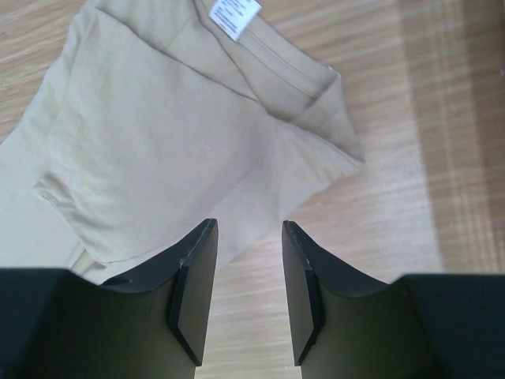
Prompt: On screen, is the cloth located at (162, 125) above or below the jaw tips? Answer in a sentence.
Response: In the picture, the cloth located at (162, 125) is above the jaw tips.

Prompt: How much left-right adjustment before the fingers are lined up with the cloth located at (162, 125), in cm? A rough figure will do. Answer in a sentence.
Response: The arm's lateral step to align the jaws with the cloth located at (162, 125) is 8 cm left.

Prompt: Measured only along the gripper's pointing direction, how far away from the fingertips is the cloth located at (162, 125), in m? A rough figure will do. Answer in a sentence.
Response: The remaining forward travel before the fingers are even with the cloth located at (162, 125) is 0.13 m.

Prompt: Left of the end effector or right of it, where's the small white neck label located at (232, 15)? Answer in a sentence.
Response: Relative to the gripper, the small white neck label located at (232, 15) is on the left.

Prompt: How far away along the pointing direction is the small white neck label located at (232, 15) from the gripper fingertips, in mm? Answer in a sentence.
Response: The remaining forward travel before the fingers are even with the small white neck label located at (232, 15) is 175 mm.

